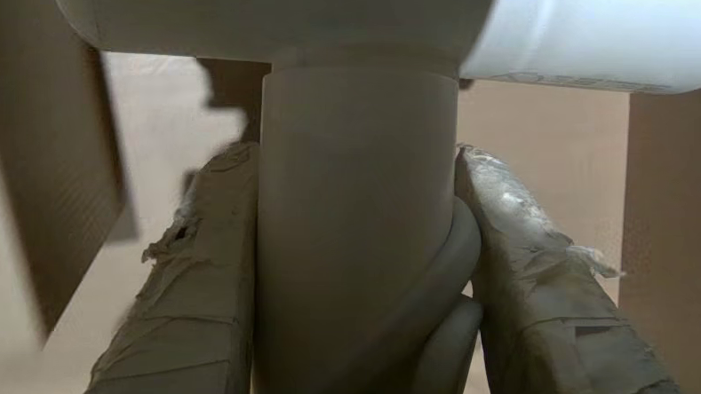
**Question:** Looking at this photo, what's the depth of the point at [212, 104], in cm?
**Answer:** Roughly 26.3 centimetres from the viewpoint.

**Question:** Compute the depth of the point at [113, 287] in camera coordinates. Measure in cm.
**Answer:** Approximately 27.1 centimetres.

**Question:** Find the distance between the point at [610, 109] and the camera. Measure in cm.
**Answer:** It's about 28.6 centimetres away.

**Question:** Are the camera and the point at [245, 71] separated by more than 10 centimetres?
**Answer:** Yes

